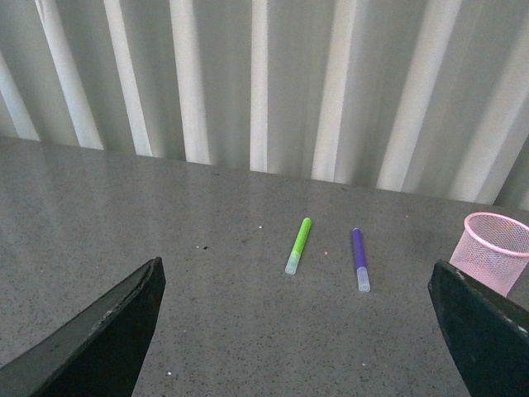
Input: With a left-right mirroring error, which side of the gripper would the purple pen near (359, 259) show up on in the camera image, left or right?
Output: left
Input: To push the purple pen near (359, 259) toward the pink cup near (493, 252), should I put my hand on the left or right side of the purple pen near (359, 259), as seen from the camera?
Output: left
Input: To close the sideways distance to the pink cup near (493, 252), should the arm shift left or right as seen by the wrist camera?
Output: right
